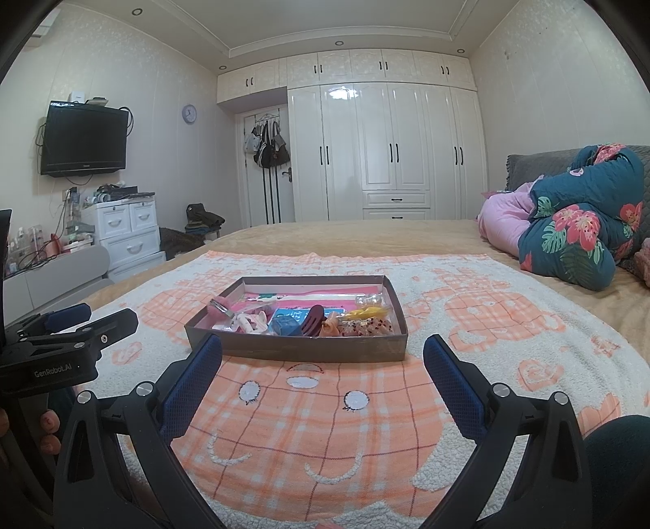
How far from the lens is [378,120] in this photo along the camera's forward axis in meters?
2.465

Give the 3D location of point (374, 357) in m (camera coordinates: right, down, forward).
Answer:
(0.063, 0.109, 0.286)

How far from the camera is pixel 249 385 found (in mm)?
250

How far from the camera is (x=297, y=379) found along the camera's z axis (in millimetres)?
265

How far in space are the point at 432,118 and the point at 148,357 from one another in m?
3.186

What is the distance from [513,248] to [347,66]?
2.887m

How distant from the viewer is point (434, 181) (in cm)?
254.9

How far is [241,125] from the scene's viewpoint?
3.178m

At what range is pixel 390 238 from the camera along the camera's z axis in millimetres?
1068

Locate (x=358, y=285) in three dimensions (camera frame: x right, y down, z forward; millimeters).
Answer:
(73, 35, 496)

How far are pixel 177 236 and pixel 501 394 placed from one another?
2.043 m

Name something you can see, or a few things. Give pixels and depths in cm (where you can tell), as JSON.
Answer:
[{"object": "wardrobe", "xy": [385, 154], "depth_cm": 256.9}, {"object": "box", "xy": [301, 348], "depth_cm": 29.2}, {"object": "quilt", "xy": [576, 228]}, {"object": "blanket", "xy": [325, 427], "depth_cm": 19.1}]

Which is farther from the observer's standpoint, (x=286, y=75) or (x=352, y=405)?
(x=286, y=75)

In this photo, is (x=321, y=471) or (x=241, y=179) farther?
(x=241, y=179)

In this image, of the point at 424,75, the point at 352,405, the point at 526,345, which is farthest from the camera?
the point at 424,75

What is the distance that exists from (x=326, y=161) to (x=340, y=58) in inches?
55.77

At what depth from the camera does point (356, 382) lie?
0.832 feet

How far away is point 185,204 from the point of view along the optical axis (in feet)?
7.601
